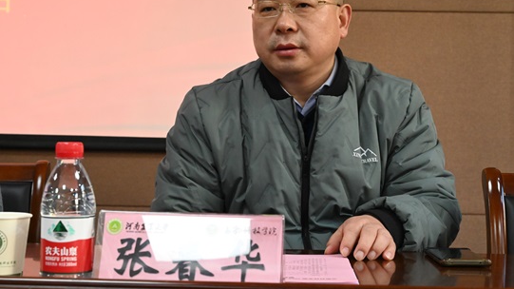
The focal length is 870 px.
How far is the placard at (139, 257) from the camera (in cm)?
93.5
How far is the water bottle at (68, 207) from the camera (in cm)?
102.8
